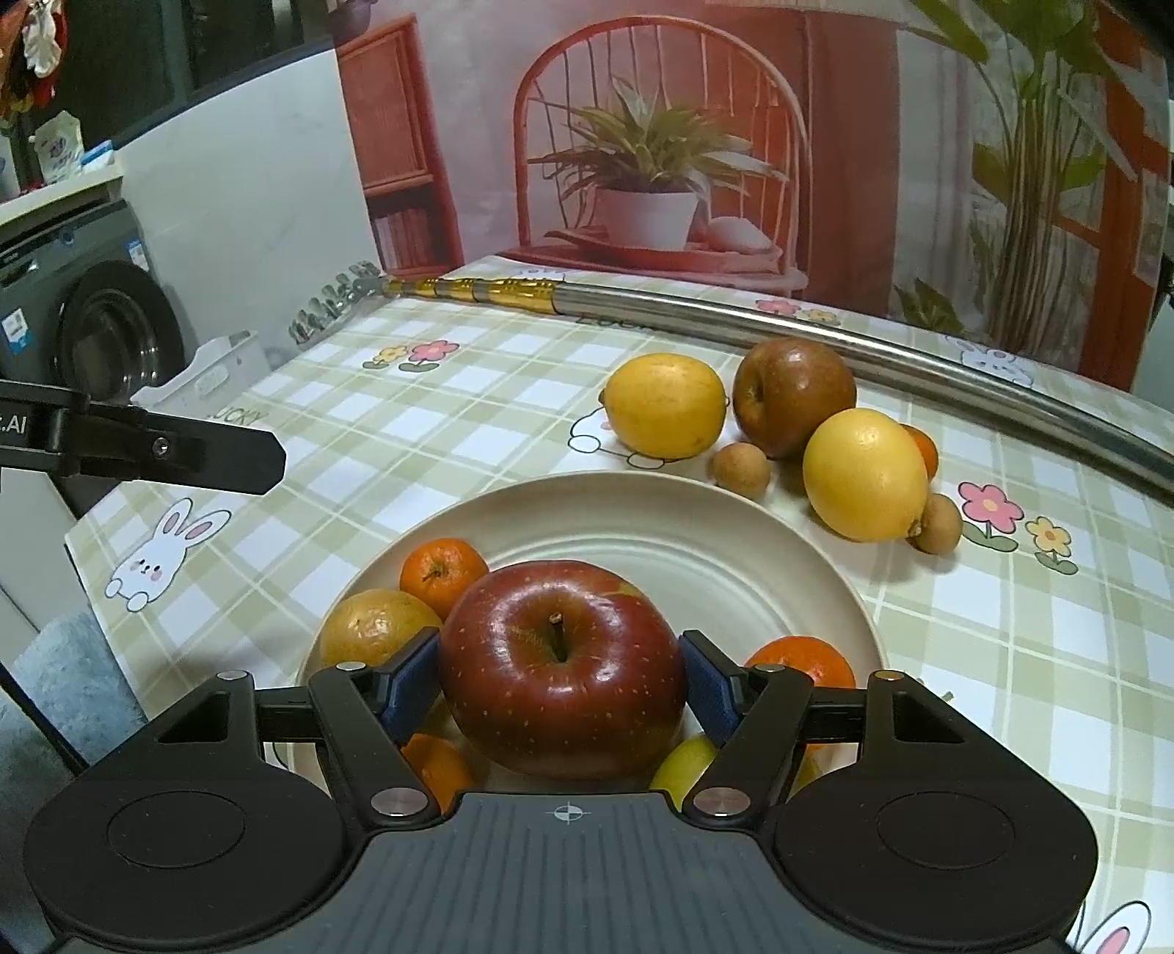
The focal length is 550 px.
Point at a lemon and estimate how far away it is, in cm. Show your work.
Pixel: (662, 402)
Opposite edges: (604, 406), (726, 406)
Size in the image = 726 − 604 = 122 px
Actual size ≈ 6.1 cm
Distance from the camera = focal length × actual size / size in the image = 550 × 6.1 / 122 = 27.5 cm
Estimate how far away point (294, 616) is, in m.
0.23
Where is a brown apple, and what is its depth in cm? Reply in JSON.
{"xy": [792, 382], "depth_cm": 24.3}
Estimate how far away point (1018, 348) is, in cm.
49.8
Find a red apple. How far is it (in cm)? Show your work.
Pixel: (560, 667)
Opposite edges: (438, 670), (684, 670)
Size in the image = 684 − 438 = 246 px
Actual size ≈ 5.6 cm
Distance from the camera = focal length × actual size / size in the image = 550 × 5.6 / 246 = 12.5 cm
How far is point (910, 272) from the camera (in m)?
0.54
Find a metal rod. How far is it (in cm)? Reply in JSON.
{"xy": [976, 395], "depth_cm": 28.1}
